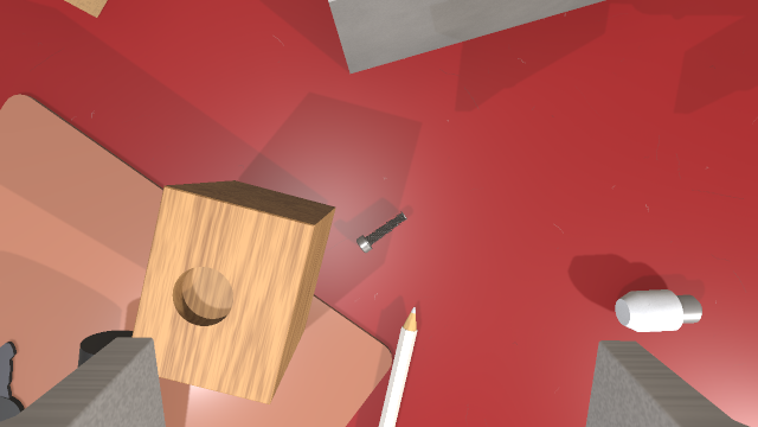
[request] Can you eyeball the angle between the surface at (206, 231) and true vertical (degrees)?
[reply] 90 degrees
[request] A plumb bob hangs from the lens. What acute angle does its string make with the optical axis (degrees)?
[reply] 6 degrees
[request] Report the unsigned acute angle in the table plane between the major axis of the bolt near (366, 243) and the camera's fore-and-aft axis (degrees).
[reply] 54 degrees
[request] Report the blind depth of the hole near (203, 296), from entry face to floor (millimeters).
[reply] 8 mm
